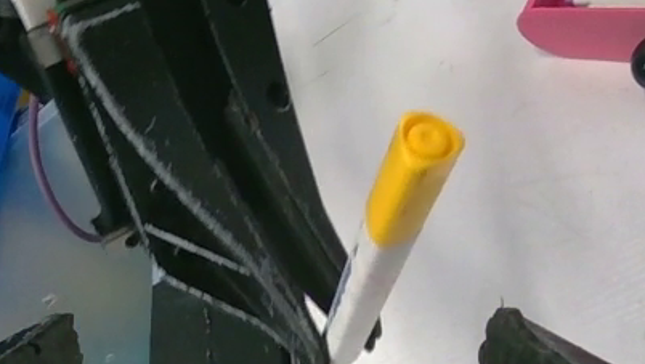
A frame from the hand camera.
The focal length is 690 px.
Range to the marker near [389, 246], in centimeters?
14.8 cm
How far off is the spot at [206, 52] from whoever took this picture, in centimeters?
22.2 cm
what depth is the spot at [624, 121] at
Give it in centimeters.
39.1 cm
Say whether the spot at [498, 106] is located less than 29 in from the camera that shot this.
Yep
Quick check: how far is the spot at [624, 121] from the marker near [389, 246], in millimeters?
291 mm
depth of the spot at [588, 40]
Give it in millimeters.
409 mm
